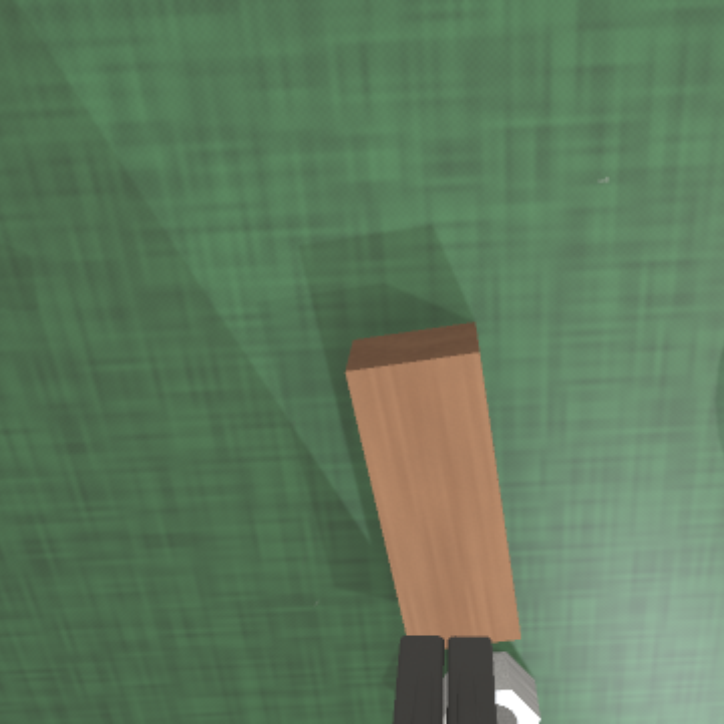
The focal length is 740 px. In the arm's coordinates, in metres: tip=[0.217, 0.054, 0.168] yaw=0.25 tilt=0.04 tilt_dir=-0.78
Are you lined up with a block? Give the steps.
Block: pixel (435, 479)
Spot straight below the gripper: (442, 473)
Error right in the picture ~ -0.001 m
Error up in the picture ~ -0.002 m
Picture right, in the arm's axes = (cos(yaw), sin(yaw)) = (cos(0.25), sin(0.25)) = (0.969, 0.247)
Picture up, in the arm's axes = (-sin(yaw), cos(yaw)) = (-0.247, 0.969)
Move = error right * picture right + error up * picture up = -0.001 * (0.969, 0.247) + (-0.002) * (-0.247, 0.969) = (0.000, -0.002) m
Target = tip + move = (0.217, 0.054) + (0.000, -0.002) = (0.217, 0.052) m
Distance to move = sqrt(0.000**2 + (-0.002)**2) = 0.002 m
Lined up (within 0.02 m)? 0.002 < 0.02, so yes
